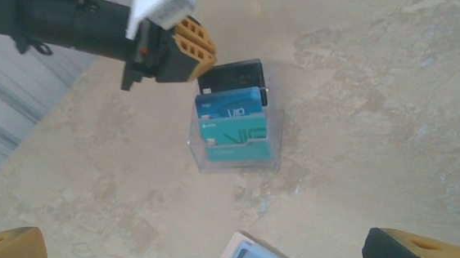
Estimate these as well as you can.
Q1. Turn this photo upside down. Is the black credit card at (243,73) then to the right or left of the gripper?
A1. Left.

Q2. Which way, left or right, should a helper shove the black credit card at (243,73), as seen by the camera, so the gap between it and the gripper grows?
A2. Right.

